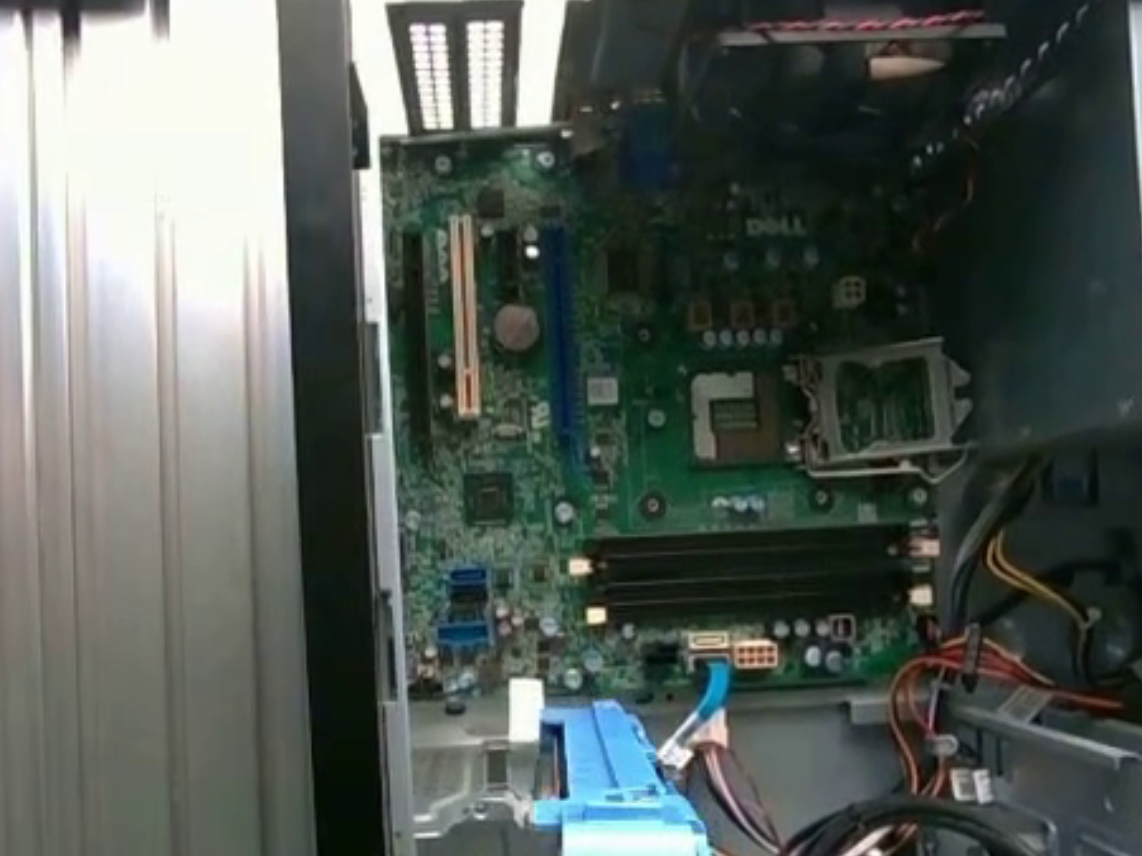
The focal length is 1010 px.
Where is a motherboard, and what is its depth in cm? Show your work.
Position in the image: (682, 409)
Edge pixels: (661, 137), (696, 680)
Apparent size = √((696 − 661)² + (680 − 137)²) = 544 px
True size ≈ 23.4 cm
Distance = focal length × true size / apparent size = 1010 × 23.4 / 544 = 43.4 cm
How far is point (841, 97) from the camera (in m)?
0.349
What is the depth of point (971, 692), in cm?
41.9
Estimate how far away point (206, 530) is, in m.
0.450
